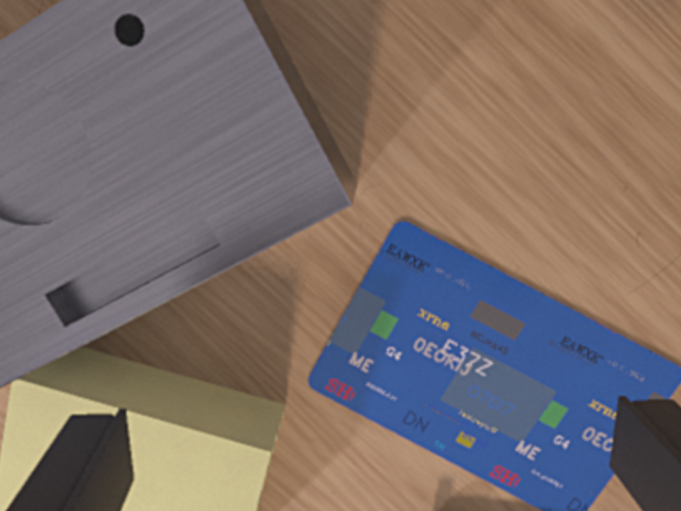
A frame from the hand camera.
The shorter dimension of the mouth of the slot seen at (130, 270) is 0.8 cm.
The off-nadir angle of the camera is 14 degrees.
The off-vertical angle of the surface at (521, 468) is 90 degrees.
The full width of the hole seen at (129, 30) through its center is 0.6 cm.
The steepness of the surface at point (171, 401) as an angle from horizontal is 90 degrees.
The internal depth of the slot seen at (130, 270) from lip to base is 0.6 cm.
